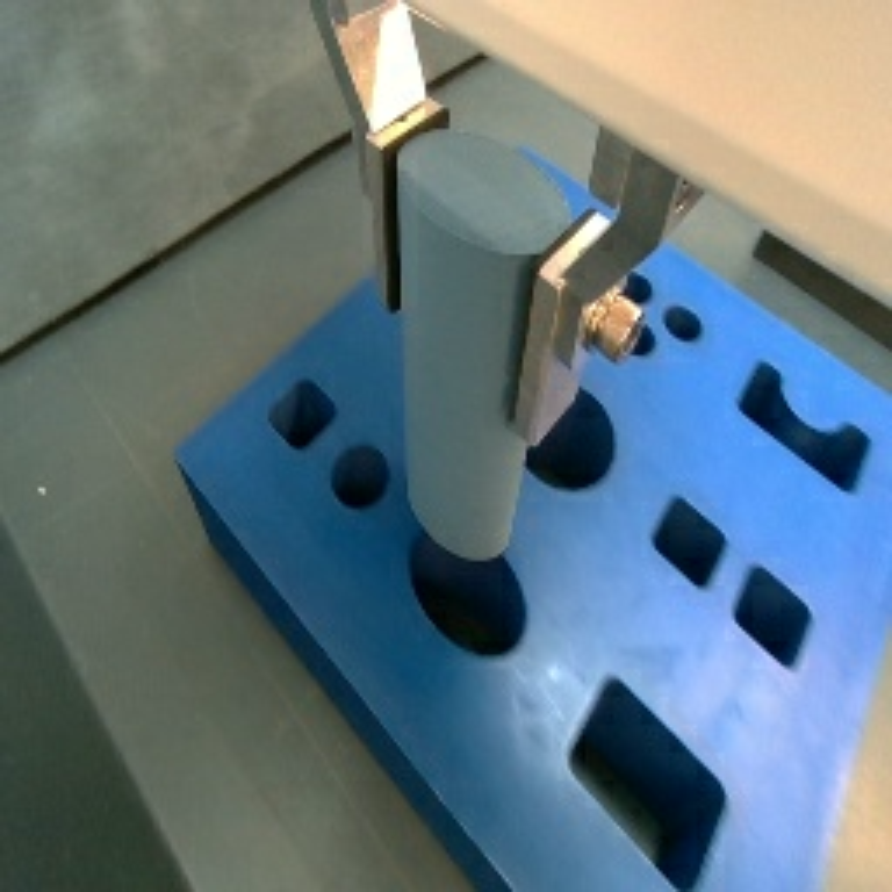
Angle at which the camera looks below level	53°
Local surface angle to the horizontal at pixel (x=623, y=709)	87°
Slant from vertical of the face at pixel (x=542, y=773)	89°
